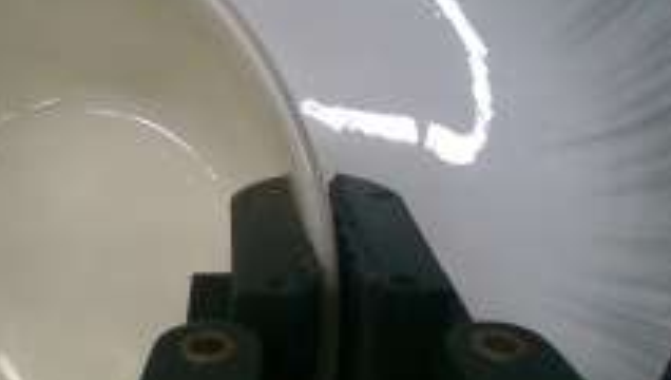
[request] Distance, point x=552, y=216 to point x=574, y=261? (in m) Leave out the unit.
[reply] 0.009
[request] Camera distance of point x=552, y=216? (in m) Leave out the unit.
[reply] 0.135
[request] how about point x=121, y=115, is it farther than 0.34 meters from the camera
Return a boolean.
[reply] False
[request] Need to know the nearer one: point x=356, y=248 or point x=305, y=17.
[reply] point x=356, y=248
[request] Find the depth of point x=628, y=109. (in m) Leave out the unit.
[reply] 0.127
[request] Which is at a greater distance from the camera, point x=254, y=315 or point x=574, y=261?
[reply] point x=574, y=261
